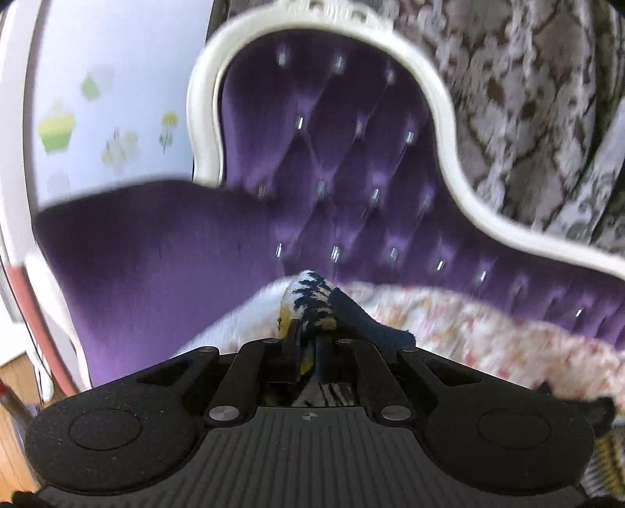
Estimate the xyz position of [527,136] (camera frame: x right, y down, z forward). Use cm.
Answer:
(45.6, -25.9, 43.4)

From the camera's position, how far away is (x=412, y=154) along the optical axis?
1.525 feet

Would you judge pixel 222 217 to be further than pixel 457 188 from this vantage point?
No

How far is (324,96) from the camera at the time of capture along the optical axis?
1.351 feet

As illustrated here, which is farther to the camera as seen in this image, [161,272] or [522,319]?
[522,319]

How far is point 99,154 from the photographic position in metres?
0.36

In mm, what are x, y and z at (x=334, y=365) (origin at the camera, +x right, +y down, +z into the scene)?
(9, 37, 99)

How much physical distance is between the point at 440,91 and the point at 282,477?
589 mm

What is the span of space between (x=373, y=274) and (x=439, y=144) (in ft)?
0.91

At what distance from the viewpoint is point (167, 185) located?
326 millimetres

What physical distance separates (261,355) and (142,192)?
292 mm

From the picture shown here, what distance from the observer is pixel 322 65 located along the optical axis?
15.59 inches

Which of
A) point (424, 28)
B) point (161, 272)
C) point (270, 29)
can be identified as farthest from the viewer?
point (424, 28)

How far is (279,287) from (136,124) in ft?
1.23

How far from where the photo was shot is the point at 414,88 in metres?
0.43

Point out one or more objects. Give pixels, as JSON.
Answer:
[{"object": "sweater", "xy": [312, 301]}]

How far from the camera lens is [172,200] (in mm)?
326

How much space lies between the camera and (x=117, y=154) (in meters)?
0.39
